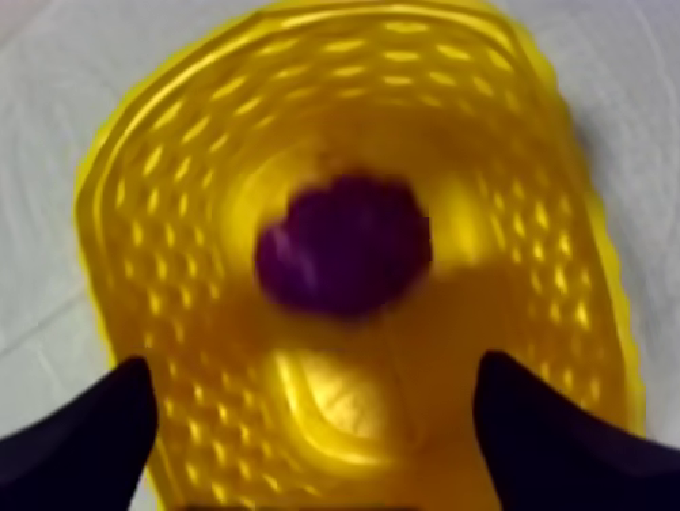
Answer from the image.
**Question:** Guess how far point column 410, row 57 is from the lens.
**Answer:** About 0.202 m

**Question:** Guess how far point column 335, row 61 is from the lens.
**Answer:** About 0.207 m

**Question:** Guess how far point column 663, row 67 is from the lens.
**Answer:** About 0.242 m

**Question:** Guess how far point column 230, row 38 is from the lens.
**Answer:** About 0.173 m

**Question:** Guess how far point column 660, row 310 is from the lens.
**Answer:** About 0.242 m

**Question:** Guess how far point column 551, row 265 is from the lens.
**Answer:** About 0.208 m

